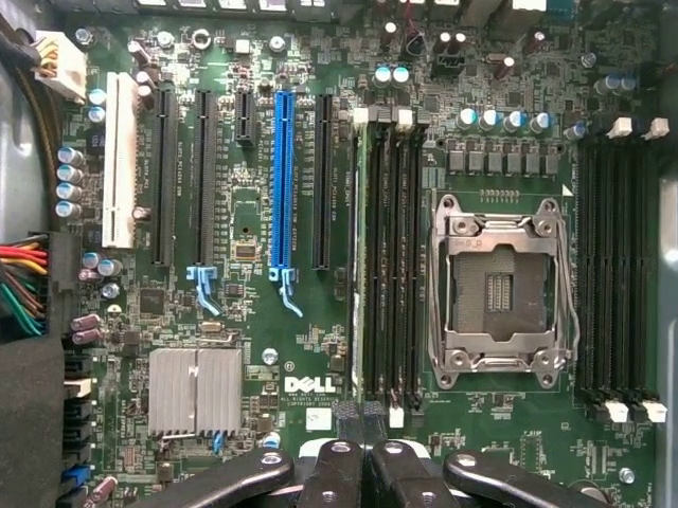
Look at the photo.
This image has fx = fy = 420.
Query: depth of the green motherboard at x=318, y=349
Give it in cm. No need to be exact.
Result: 22
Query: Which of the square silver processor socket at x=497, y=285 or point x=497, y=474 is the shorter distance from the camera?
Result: point x=497, y=474
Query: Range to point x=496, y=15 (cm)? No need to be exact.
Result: 21
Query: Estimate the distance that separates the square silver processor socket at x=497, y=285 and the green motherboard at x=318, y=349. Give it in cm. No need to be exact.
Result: 10
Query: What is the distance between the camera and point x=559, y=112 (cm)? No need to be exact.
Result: 23
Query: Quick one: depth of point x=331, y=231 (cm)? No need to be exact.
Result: 22
